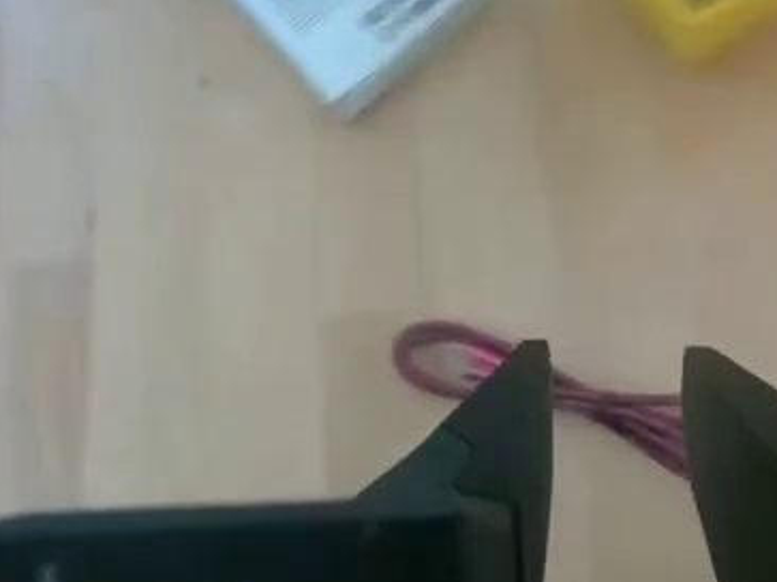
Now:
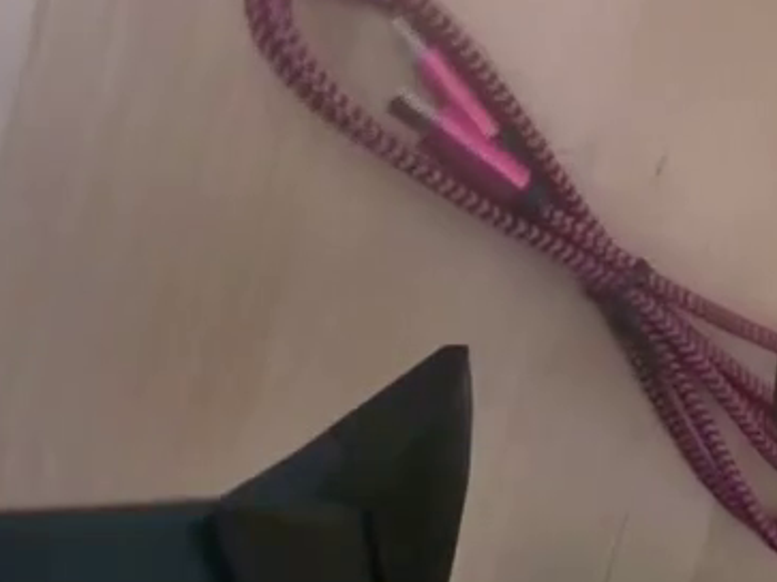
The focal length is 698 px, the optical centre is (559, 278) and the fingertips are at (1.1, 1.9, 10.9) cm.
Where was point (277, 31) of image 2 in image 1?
[408, 368]
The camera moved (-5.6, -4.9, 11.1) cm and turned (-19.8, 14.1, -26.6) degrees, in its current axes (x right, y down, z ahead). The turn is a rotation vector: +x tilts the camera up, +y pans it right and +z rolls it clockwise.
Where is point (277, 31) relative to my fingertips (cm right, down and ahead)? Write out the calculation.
Same point in image 1: (408, 368)
Lens distortion: small
With the camera's turn undone = (408, 368) rotated by (19.8, -14.1, 26.6) degrees = (241, -4)
Disparity in x = 241 - 277 = -36 px
Pixels from centre = 241 - 559 = -318 px
Depth = (focal length * move right - pixels from centre * move ahead) / disparity = (698 * (-5.6) - (-318) * 11.1) / (-36) = (-3908.8 - (-3529.8)) / (-36) = -379 / (-36) = 10.5 cm
Right of the camera = (x - centre x) * depth / focal length = (277 - 559) * 10.5 / 698 = -4.2 cm
Down from the camera = (y - centre y) * depth / focal length = (31 - 278) * 10.5 / 698 = -3.7 cm
Offset = (right, down, depth) - fingertips = (-4.2, -3.7, 10.5) - (1.1, 1.9, 10.9) = (-5.3, -5.6, -0.4) cm
Would closing now pinch that exact spot? no
